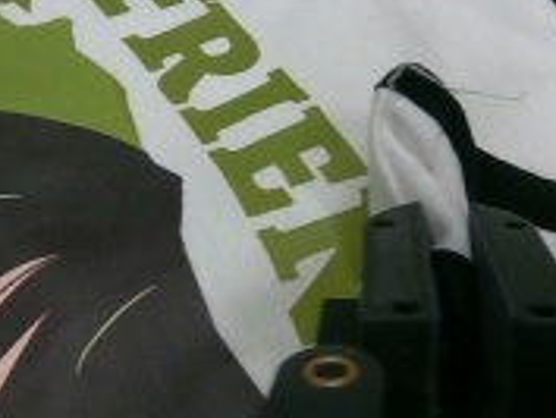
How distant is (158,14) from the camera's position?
15.8 centimetres

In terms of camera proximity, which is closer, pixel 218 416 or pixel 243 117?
pixel 218 416

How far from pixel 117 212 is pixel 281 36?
0.055 meters

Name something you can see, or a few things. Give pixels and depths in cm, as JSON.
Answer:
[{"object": "green lettering", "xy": [234, 108], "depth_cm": 14.2}]

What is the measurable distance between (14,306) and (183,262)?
0.091 feet

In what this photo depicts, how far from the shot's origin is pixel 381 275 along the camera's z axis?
0.082 metres

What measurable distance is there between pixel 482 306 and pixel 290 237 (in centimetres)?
4.7

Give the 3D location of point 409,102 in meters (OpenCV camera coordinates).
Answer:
(0.023, -0.019, 0.117)

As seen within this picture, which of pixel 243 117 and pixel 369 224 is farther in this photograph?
pixel 243 117

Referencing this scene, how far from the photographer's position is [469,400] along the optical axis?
0.086 meters

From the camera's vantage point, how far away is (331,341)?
0.083m

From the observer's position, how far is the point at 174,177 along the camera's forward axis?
0.132 m

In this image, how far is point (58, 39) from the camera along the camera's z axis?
0.503ft

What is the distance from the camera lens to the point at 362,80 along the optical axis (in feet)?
0.473

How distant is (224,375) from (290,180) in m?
0.039

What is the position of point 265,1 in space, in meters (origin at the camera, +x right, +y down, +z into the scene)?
(-0.002, -0.048, 0.159)

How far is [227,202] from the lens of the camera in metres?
0.129

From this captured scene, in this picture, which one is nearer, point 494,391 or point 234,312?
point 494,391
